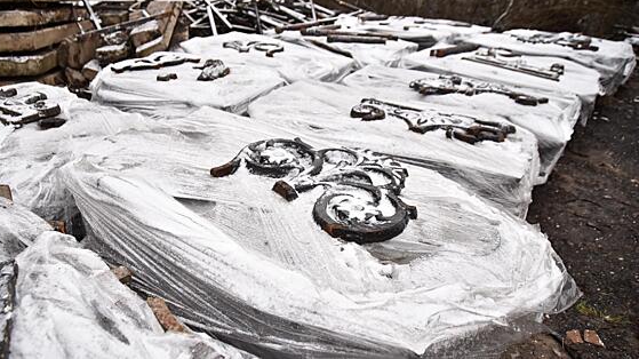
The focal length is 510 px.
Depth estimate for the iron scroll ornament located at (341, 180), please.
about 1.45 m

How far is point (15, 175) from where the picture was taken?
about 1.50 m

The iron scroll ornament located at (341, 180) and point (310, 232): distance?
about 0.27 m

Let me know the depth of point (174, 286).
about 1.12 m

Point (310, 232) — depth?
about 1.23 m

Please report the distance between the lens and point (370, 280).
about 1.11 m

